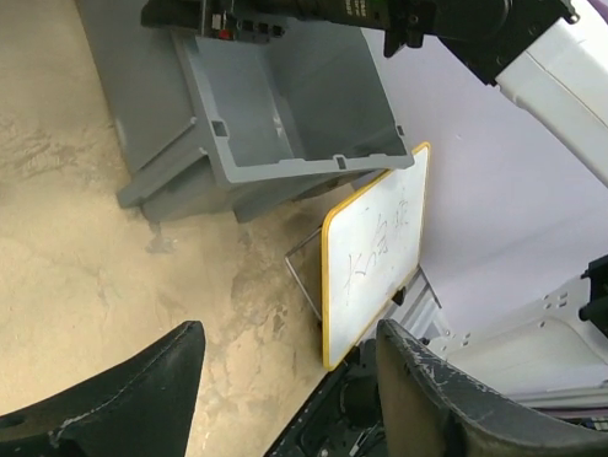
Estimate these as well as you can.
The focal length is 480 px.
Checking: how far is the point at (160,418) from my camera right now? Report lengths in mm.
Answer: Around 102mm.
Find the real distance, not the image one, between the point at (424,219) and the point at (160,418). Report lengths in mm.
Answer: Around 717mm.
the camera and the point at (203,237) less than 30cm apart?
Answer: No.
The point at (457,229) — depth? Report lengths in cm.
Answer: Around 75.4cm.
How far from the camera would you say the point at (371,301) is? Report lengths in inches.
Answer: Around 25.1in.
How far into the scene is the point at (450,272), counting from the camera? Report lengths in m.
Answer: Around 0.796m.
